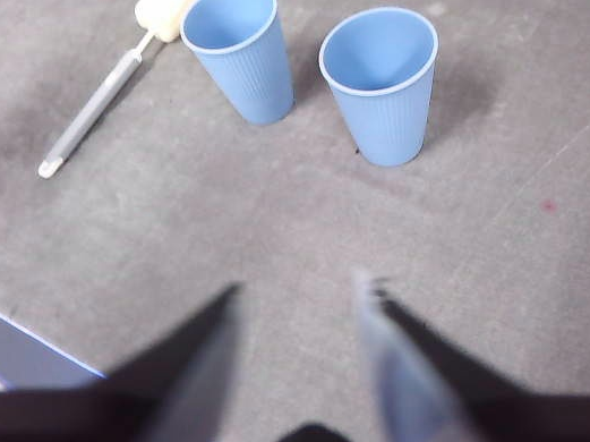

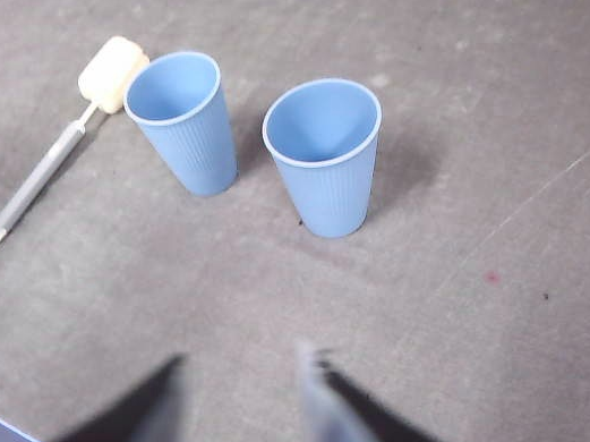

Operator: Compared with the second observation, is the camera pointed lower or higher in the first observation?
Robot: lower
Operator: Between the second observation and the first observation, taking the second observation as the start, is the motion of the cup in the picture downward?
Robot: no
